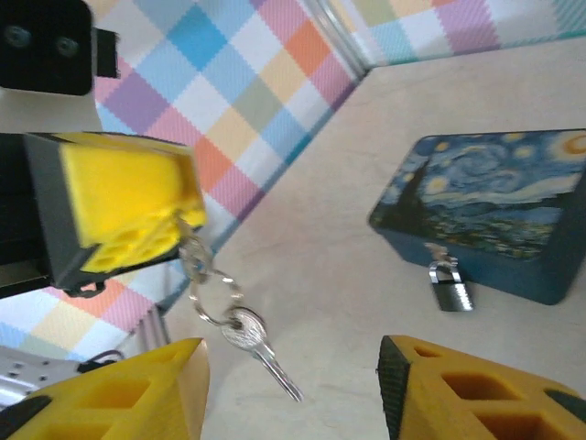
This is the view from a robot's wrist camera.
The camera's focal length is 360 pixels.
(1) How far forward is the blue painted tin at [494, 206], measured from the fingertips along where the gripper points?
1. 20.3 centimeters
2. 41.8 centimeters
3. 86.1 centimeters
Solution: 1
(2) Estimate the straight-line distance from the gripper tips to the padlock.
1. 56.0 centimeters
2. 111.7 centimeters
3. 28.1 centimeters
Solution: 3
(3) Camera view: the blue painted tin left or right of the gripper?
1. right
2. left
Solution: 1
